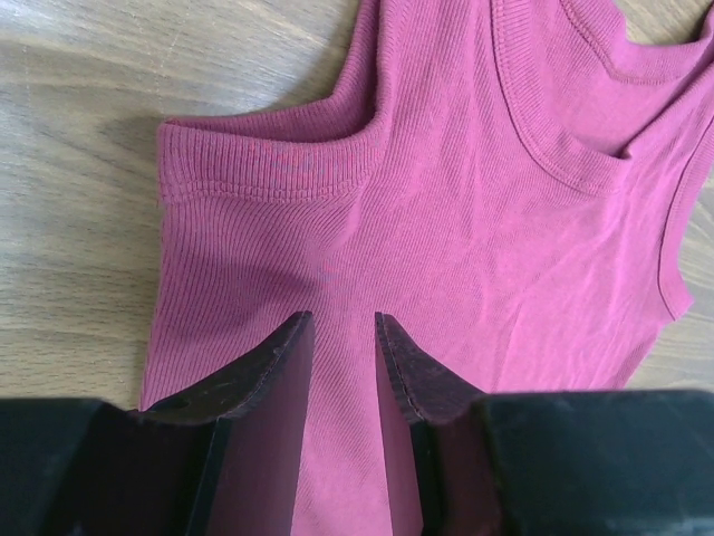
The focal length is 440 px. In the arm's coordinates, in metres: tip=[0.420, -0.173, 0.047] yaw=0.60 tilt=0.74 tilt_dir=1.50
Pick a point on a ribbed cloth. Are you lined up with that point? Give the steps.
Ribbed cloth: pixel (489, 187)
Where the gripper would land if lowered straight down: (309, 294)
Offset right in the image ~ 0.090 m
Offset up in the image ~ 0.036 m
Image right, in the arm's axes = (cos(yaw), sin(yaw)) = (cos(0.60), sin(0.60)) = (0.825, 0.565)
Image up, in the arm's axes = (-sin(yaw), cos(yaw)) = (-0.565, 0.825)
Move = offset right * image right + offset up * image up = 0.090 * (0.825, 0.565) + 0.036 * (-0.565, 0.825) = (0.054, 0.081) m
New position = tip + move = (0.420, -0.173) + (0.054, 0.081) = (0.474, -0.092) m
Distance to move = sqrt(0.054**2 + 0.081**2) = 0.097 m
Lined up (within 0.02 m)? 0.097 >= 0.02, so no
